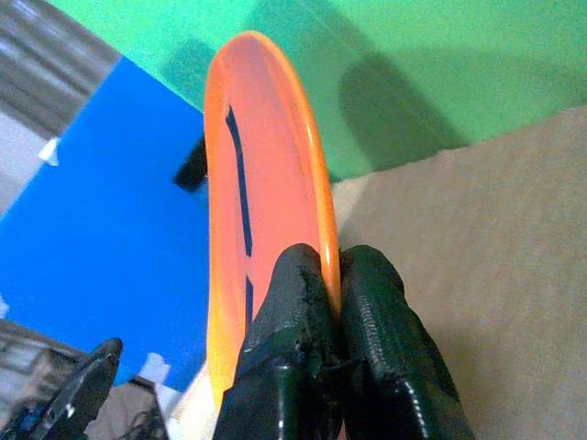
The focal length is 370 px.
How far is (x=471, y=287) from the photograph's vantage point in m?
0.211

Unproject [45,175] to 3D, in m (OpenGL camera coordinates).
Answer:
(-0.300, 0.050, -0.445)

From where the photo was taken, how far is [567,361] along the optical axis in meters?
0.154

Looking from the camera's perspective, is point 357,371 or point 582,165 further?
point 582,165

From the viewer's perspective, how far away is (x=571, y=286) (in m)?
0.168

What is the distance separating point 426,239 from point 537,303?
0.095 meters

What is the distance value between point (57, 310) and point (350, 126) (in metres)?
0.408

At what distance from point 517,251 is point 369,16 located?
0.166 meters

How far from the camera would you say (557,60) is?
0.648 ft

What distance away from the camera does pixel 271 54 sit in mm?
124

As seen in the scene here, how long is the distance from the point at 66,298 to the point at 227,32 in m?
0.366

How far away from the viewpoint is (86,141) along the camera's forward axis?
458 mm

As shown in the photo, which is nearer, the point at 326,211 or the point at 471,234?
the point at 326,211

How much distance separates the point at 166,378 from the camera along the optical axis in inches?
19.14

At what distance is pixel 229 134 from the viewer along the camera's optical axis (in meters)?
0.229

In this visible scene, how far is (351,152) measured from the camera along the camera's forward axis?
387mm

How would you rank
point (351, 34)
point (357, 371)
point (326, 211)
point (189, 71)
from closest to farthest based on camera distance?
1. point (357, 371)
2. point (326, 211)
3. point (351, 34)
4. point (189, 71)

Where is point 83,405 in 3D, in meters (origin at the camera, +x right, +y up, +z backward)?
(-0.160, -0.143, -0.281)

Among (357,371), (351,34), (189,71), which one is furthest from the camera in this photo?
(189,71)

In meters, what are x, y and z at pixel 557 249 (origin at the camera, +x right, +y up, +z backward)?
(0.130, -0.016, -0.182)

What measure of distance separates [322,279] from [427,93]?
0.762ft

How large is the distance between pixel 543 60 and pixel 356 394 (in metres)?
0.221

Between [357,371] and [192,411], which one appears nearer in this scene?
[357,371]
